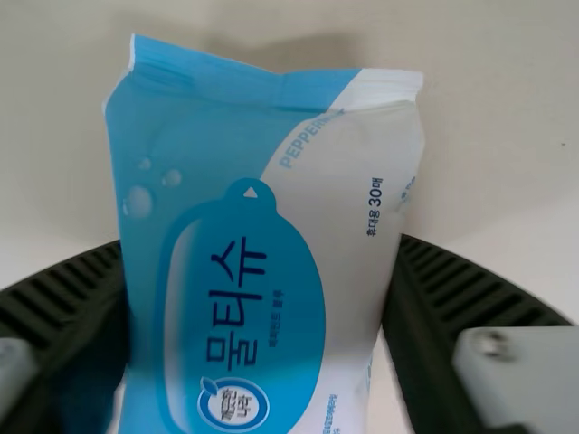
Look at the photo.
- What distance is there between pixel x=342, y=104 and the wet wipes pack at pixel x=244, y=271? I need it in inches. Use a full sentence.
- The segment joining pixel x=342, y=104 and the wet wipes pack at pixel x=244, y=271 has a length of 2.0 in.
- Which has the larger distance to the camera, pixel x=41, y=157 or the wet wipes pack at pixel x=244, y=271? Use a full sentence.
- Looking at pixel x=41, y=157 and the wet wipes pack at pixel x=244, y=271, the one further back is pixel x=41, y=157.
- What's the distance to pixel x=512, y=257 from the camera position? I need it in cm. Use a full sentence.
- The distance between the lens and pixel x=512, y=257 is 13.4 cm.
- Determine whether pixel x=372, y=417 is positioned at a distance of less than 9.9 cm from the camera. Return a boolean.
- false
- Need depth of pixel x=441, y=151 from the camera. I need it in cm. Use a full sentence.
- The camera is separated from pixel x=441, y=151 by 12.6 cm.
